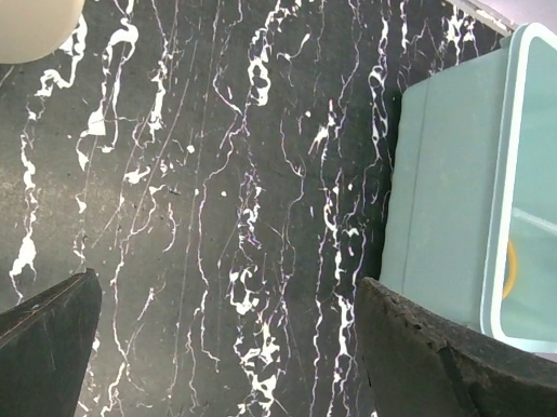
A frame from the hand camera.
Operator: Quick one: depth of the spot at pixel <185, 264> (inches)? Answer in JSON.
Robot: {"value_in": 15.1}
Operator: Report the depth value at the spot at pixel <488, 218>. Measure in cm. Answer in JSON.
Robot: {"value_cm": 41.9}
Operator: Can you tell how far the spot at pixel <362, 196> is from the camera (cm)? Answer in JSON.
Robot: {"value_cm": 51.5}
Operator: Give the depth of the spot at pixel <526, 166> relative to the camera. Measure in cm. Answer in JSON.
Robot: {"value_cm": 60.4}
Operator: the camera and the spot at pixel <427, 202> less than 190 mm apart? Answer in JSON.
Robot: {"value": false}
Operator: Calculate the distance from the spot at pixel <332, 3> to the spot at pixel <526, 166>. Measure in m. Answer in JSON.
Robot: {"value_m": 0.314}
